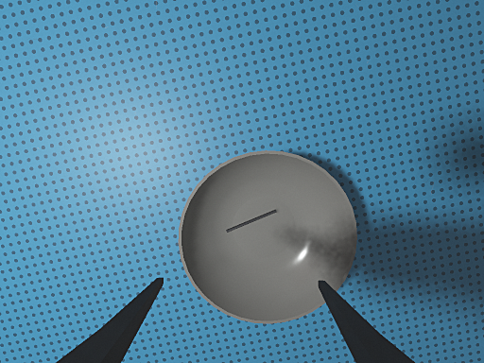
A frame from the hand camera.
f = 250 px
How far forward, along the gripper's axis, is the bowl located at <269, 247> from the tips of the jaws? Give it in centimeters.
Estimated 14.5 centimeters.
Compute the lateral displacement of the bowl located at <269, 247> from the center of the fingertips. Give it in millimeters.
About 33 millimeters right, I think.
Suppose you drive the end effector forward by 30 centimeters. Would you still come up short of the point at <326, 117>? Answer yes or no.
no
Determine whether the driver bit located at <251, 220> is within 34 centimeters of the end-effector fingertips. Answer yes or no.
yes
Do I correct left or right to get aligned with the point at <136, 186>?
Hmm, left.
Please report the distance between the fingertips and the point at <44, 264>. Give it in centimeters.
That's about 28.4 centimeters.
